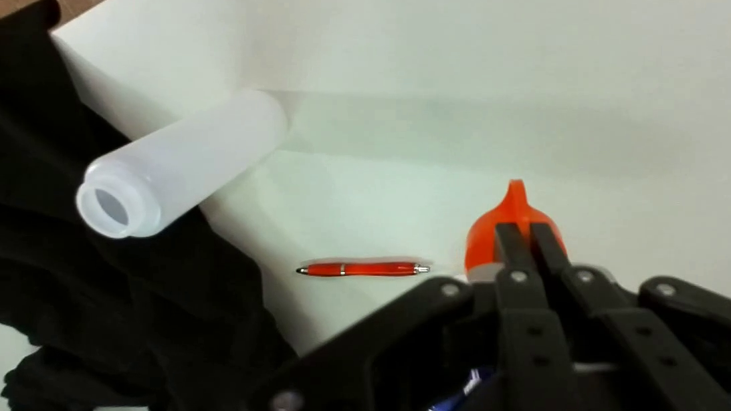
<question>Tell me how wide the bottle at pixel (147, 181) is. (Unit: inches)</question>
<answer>2.1 inches</answer>
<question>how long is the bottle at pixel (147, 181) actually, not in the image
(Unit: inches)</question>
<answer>6.7 inches</answer>
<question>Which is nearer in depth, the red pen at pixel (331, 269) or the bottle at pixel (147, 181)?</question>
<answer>The bottle</answer>
